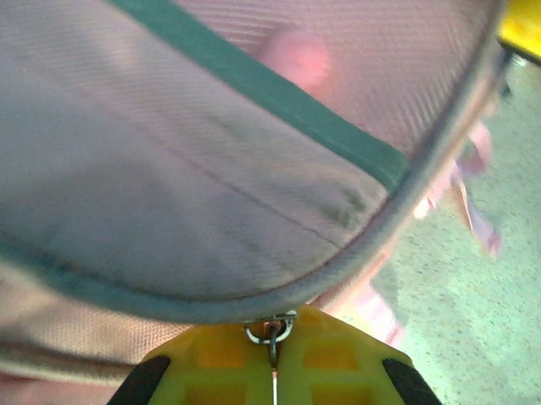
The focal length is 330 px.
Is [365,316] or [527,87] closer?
[365,316]

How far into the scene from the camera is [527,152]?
398 mm

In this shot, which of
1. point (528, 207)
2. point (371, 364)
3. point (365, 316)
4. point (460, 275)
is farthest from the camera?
point (528, 207)

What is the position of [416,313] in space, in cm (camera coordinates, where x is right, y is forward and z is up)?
(13.6, 30.5, -10.4)

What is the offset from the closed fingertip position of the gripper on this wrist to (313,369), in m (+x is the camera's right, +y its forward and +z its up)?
(0.007, -0.034, 0.004)

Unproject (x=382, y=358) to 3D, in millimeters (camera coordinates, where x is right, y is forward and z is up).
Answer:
(21, 62, -30)

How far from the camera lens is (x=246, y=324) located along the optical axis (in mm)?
77

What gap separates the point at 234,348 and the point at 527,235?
1.451 feet

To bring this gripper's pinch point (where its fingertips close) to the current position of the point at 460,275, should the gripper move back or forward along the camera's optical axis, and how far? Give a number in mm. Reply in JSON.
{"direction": "forward", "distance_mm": 240}

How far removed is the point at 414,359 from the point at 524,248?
0.204 meters

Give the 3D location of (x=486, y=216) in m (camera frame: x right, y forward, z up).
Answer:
(0.237, 0.357, -0.016)

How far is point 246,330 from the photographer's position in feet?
0.239

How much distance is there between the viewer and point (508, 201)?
0.375 meters

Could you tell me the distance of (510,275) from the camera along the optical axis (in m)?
0.365

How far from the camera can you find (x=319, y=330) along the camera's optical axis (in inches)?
2.89

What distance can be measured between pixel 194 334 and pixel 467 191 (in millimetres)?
359

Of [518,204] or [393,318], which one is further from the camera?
[518,204]

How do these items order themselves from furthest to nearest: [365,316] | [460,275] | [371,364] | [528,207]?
[528,207] > [460,275] > [365,316] > [371,364]

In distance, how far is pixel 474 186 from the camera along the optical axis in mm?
353

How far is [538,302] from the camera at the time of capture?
0.383 meters

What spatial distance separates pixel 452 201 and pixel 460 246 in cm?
4.8

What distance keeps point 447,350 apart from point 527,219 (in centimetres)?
19.4

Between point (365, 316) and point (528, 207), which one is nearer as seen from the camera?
point (365, 316)

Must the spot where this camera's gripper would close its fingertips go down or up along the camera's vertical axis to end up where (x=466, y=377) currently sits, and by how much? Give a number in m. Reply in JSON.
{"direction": "down", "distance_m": 0.141}

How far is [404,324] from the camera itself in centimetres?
29.8

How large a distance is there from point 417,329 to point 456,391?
0.082 m

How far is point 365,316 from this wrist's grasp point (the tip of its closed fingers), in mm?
215
